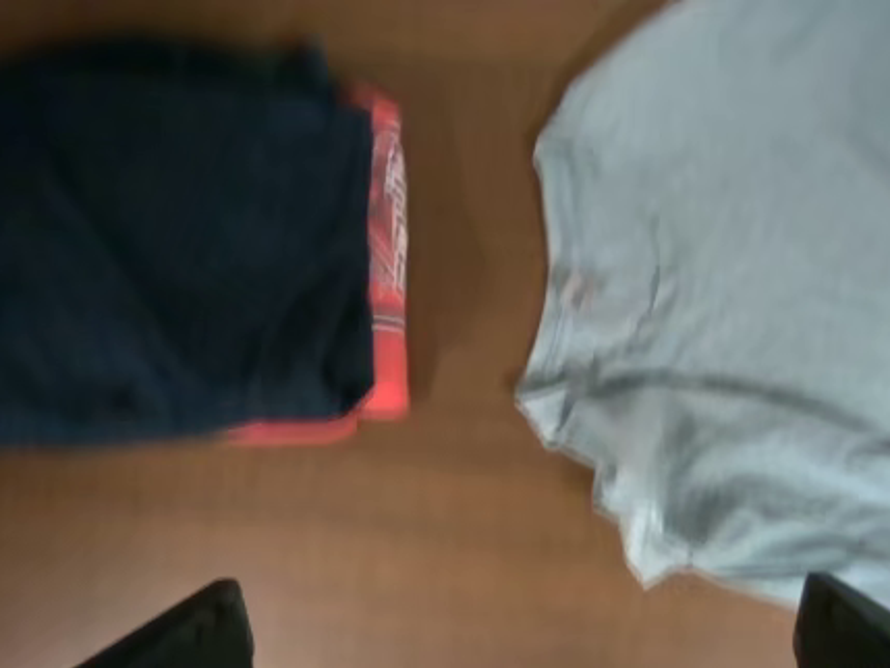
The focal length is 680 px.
**What is the lateral distance, with direction, from the gripper tips to the dark garment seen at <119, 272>? A rough figure will do. Reply in plain English.**
Laterally, the dark garment lies away from the gripper tips by 22 centimeters to the left.

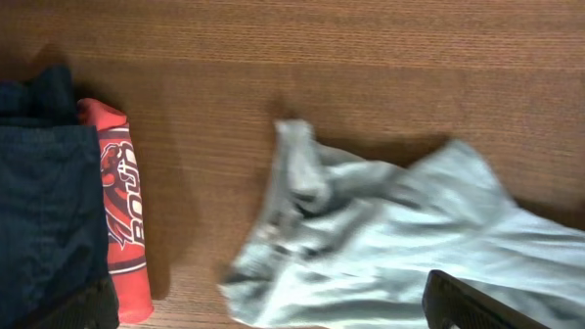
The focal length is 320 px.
**What is the lateral distance, with direction, from the gripper tips to the cloth seen at <101, 117>? A rough figure will do. Reply in plain English.**
Laterally, the cloth seen at <101, 117> lies away from the gripper tips by 15 centimeters to the left.

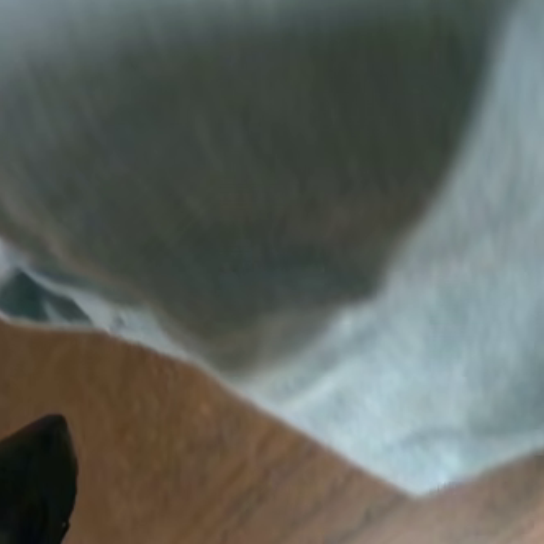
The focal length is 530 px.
**What is the lateral distance, with direction, from the gripper tips to the cloth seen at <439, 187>? A rough figure will do. Reply in plain English.**
Laterally, the cloth lies away from the gripper tips by 2 centimeters to the right.

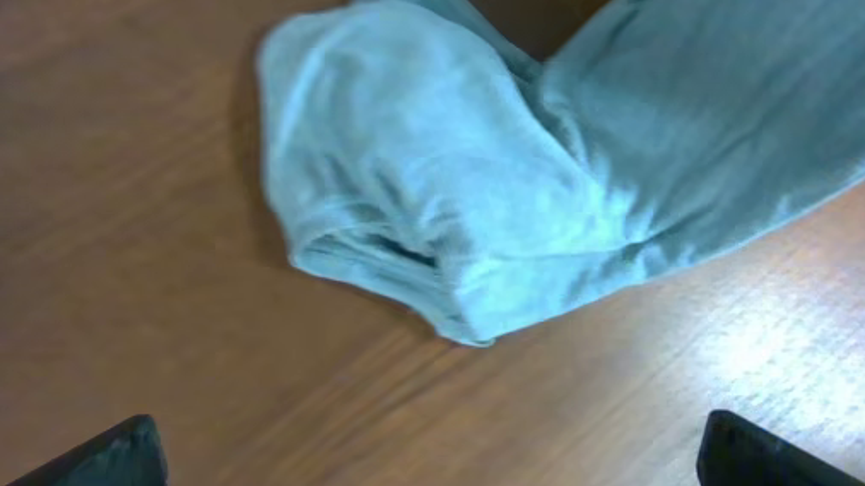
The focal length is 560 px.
**What is the lateral distance, with direction, from the gripper tips to the cloth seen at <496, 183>? A rough figure will do. Reply in plain English.**
Laterally, the cloth lies away from the gripper tips by 3 centimeters to the right.

